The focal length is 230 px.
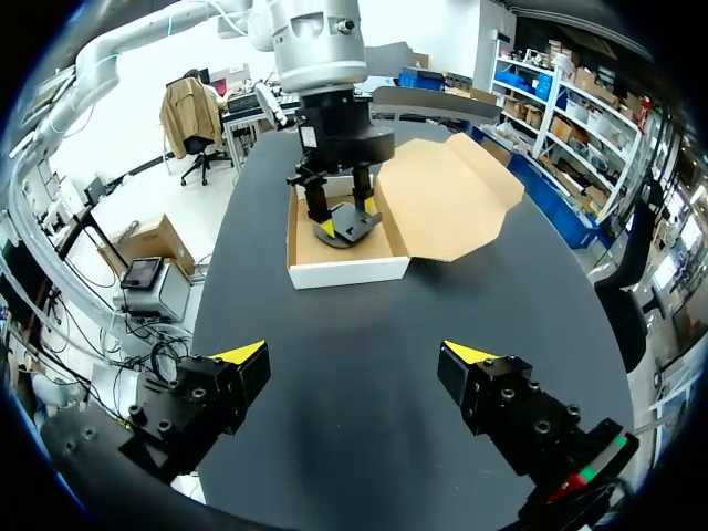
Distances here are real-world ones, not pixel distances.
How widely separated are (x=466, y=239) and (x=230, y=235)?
354 millimetres

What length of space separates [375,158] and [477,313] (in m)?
0.224

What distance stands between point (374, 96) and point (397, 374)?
1.906 m

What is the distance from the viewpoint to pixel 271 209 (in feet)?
1.278

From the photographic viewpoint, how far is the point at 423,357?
0.770 feet

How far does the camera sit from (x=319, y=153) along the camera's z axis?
0.237 m

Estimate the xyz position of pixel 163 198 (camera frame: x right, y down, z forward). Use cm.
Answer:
(-209.7, -73.2, 179.4)

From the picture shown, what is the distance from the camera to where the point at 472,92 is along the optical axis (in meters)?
1.628

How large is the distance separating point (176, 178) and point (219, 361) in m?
3.108

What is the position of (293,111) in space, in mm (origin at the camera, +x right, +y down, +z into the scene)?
(-382, -940, 1150)

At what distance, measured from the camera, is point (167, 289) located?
817 millimetres

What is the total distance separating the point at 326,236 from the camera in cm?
33.4

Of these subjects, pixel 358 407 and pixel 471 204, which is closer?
pixel 358 407

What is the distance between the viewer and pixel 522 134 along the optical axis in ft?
7.118

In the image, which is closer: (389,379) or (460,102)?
(389,379)

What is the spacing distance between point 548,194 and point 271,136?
2364 millimetres

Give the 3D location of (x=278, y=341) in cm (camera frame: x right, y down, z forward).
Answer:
(-8.9, 8.5, 24.3)

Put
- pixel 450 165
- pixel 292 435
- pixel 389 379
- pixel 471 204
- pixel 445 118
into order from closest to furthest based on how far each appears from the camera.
pixel 292 435 < pixel 389 379 < pixel 471 204 < pixel 450 165 < pixel 445 118

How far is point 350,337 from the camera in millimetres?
250

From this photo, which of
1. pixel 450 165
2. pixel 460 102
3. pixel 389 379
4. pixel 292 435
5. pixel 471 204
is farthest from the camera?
pixel 460 102

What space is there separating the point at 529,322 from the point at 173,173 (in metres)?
3.493

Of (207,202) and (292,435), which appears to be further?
(207,202)

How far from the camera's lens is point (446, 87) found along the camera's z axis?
184.7cm
